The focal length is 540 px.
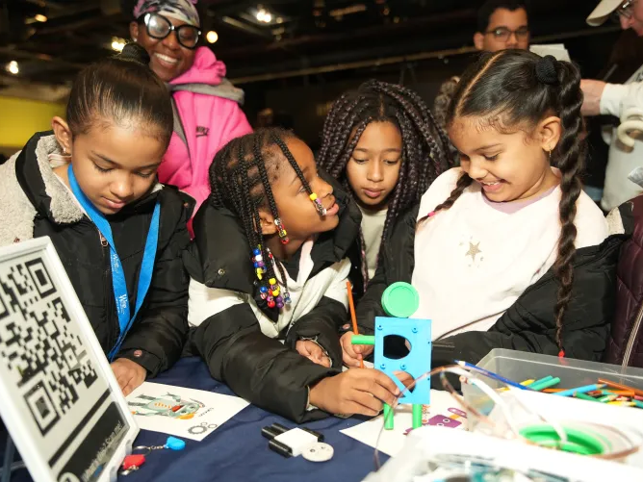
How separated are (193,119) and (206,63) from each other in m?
0.26

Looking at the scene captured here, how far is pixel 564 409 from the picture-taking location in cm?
79

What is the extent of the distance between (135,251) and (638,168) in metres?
1.31

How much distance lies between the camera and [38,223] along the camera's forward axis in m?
1.29

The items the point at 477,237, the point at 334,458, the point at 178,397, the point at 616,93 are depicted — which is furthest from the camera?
the point at 616,93

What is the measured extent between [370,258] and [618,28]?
4.33 m

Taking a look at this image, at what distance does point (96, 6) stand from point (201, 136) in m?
3.95

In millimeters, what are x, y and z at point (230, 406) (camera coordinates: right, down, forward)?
(-186, 338, 1113)

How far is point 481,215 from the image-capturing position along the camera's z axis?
1444mm

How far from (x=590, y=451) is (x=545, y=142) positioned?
2.61 feet

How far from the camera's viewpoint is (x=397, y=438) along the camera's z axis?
967 millimetres

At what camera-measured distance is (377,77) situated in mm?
6967

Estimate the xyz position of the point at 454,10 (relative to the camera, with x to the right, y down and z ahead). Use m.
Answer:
(1.32, -2.28, 5.35)

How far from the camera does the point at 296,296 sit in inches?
58.9

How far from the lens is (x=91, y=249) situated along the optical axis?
4.37 ft

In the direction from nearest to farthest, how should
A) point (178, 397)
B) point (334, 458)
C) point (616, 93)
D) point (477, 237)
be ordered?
point (334, 458)
point (178, 397)
point (477, 237)
point (616, 93)

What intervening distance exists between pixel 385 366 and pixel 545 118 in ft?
2.37

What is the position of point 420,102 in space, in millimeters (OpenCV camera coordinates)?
(324, -455, 1780)

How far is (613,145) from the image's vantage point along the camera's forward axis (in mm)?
1908

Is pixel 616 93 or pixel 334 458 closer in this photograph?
pixel 334 458

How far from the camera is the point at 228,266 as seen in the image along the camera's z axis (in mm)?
1285

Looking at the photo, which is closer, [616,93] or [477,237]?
[477,237]
